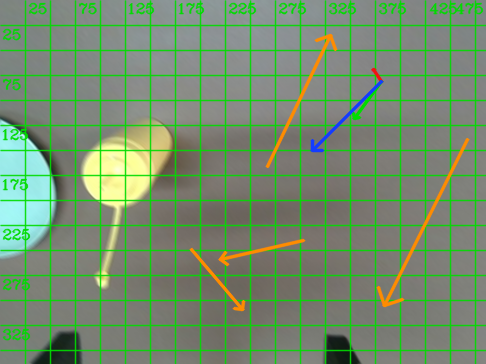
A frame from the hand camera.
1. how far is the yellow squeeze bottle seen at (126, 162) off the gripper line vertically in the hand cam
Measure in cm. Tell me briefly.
Just 6cm up.
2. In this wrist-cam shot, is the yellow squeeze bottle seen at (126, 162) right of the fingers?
no
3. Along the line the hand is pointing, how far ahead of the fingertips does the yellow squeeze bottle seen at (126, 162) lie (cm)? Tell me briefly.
Estimated 23cm.
